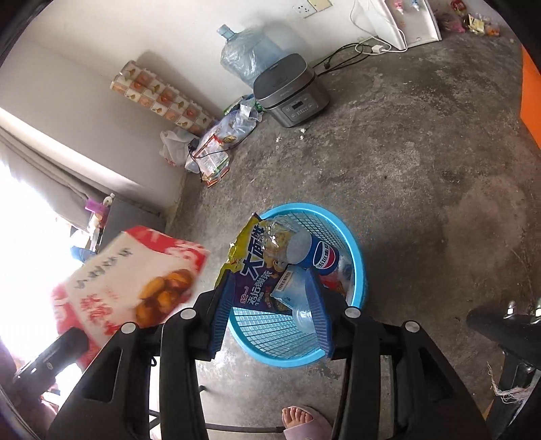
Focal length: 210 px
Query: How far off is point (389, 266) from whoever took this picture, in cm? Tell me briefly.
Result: The z-distance from the camera to point (389, 266) is 37.8 centimetres.
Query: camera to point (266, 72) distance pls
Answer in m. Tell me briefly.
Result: Point (266, 72) has a depth from the camera of 0.678 metres.
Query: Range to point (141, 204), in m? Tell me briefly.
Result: The range from the camera to point (141, 204) is 1.218 metres.
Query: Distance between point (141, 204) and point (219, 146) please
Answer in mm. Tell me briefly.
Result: Point (141, 204) and point (219, 146) are 706 millimetres apart.
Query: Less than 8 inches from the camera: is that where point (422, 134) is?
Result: no
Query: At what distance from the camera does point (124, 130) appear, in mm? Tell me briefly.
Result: The distance between the lens and point (124, 130) is 988 millimetres.
